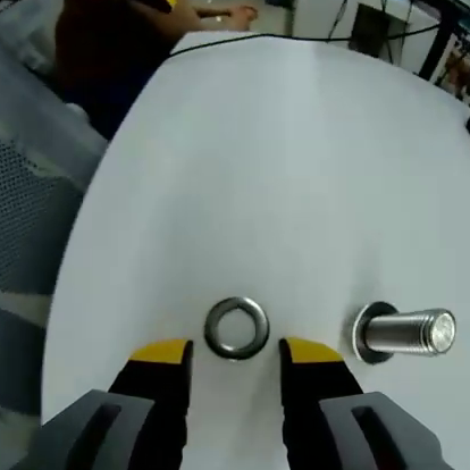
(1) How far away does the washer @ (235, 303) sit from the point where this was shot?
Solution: 12.9 cm
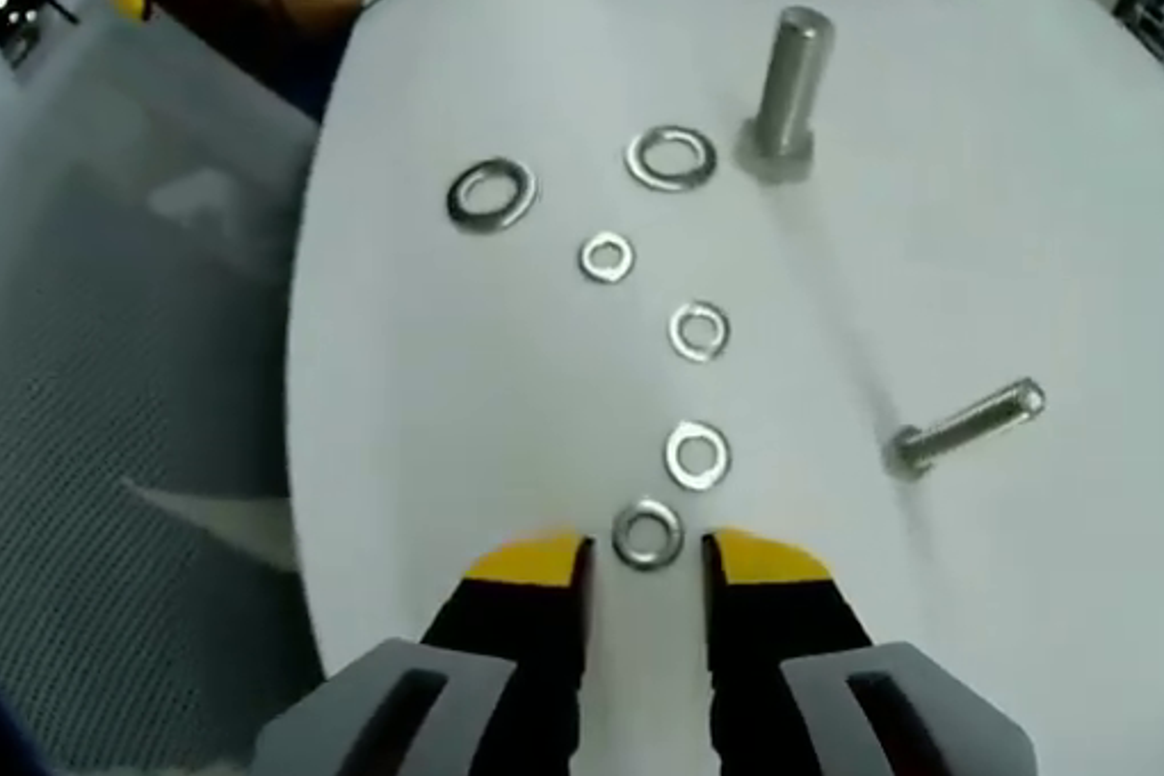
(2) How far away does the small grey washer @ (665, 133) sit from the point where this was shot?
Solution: 19.1 cm
